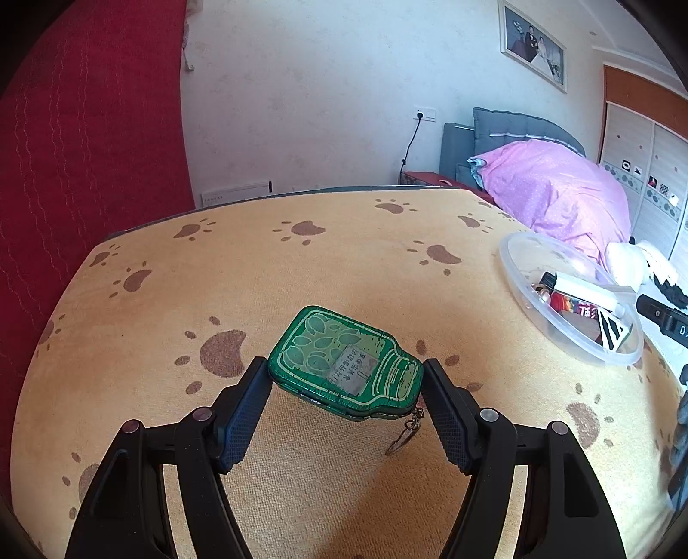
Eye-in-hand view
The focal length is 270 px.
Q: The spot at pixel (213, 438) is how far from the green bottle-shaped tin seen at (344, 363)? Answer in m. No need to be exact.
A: 0.06
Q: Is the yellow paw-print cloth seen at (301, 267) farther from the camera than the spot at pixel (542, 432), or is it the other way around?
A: yellow paw-print cloth seen at (301, 267)
